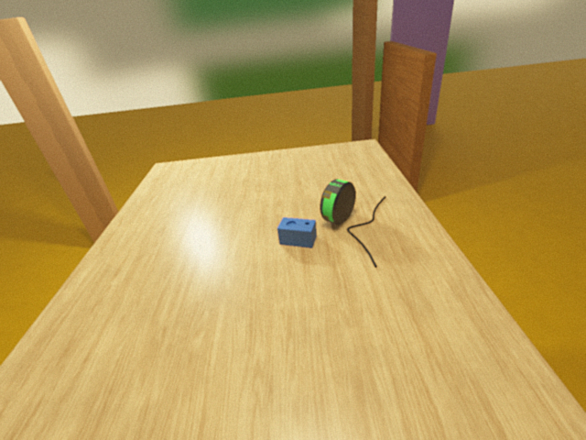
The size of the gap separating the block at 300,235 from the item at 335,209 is 24 millimetres.
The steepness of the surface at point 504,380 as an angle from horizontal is 0 deg.
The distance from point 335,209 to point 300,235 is 79 millimetres.
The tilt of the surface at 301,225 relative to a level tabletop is 1 deg.
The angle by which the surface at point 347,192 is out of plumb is 1 deg.
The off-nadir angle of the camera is 56 deg.
